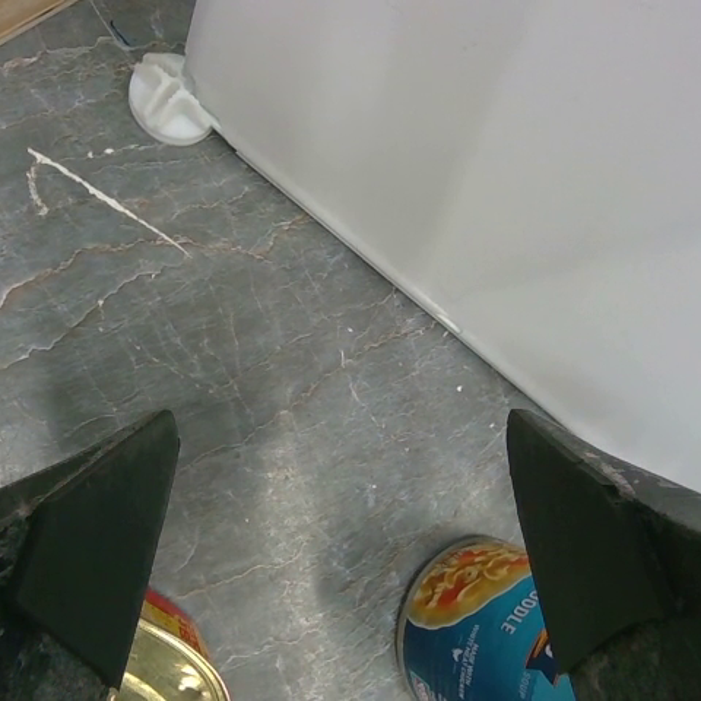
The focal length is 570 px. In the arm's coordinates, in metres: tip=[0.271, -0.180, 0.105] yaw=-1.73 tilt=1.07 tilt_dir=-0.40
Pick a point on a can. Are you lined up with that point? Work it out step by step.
Can: pixel (473, 643)
Spot straight below the gripper: (252, 427)
Error right in the picture ≈ 0.070 m
Error up in the picture ≈ -0.079 m
Picture right, in the arm's axes = (cos(yaw), sin(yaw)) = (cos(-1.73), sin(-1.73)) = (-0.159, -0.987)
Picture up, in the arm's axes = (-sin(yaw), cos(yaw)) = (0.987, -0.159)
Move = error right × picture right + error up × picture up = 0.070 × (-0.159, -0.987) + (-0.079) × (0.987, -0.159) = (-0.089, -0.057) m
Target = tip + move = (0.271, -0.180) + (-0.089, -0.057) = (0.182, -0.237) m
Distance to move = √((-0.089)² + (-0.057)²) = 0.106 m
Lined up (within 0.02 m)? 0.106 ≥ 0.02, so no
